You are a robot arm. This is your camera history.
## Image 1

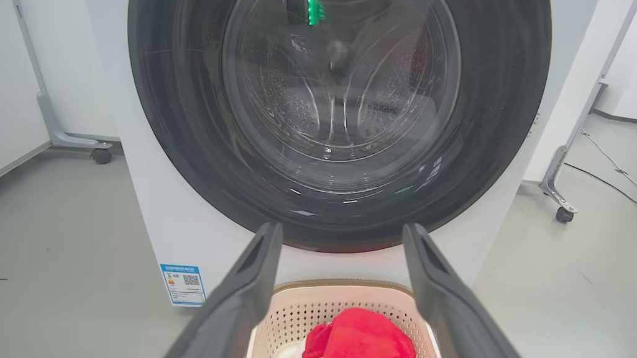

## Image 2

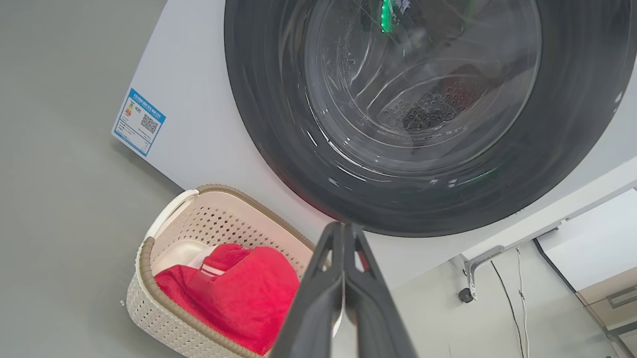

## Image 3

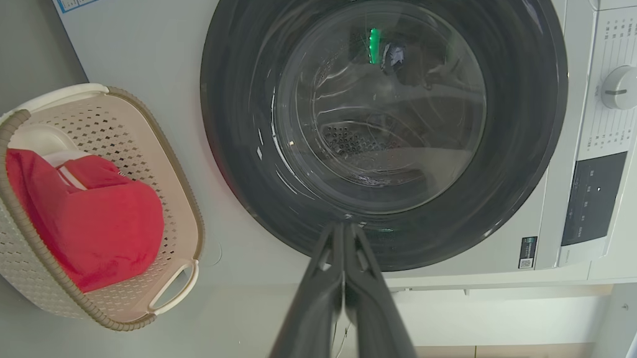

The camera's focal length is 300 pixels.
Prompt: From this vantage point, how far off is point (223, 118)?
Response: Approx. 437 mm.

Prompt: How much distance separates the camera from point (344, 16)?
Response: Approx. 404 mm.

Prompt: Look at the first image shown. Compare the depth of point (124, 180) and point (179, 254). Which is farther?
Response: Point (124, 180).

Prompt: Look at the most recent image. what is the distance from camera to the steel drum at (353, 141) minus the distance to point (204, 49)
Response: Approx. 77 mm.

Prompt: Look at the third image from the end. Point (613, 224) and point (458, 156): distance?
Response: Approx. 861 mm.

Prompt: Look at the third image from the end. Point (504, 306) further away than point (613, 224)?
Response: No.

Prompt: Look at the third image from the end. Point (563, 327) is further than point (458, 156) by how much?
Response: Approx. 131 mm.

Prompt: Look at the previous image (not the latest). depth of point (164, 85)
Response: Approx. 465 mm.

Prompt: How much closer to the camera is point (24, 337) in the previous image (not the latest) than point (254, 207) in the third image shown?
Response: 163 mm.

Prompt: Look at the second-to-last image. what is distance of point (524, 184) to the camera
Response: Approx. 355 mm.

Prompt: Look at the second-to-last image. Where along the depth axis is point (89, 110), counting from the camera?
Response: Approx. 516 mm.

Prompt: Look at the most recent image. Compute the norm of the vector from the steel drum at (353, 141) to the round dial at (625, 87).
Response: Approx. 384 mm.

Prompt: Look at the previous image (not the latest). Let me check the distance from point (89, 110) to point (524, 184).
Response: Approx. 655 mm.

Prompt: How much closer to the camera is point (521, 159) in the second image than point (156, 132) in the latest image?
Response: 88 mm.

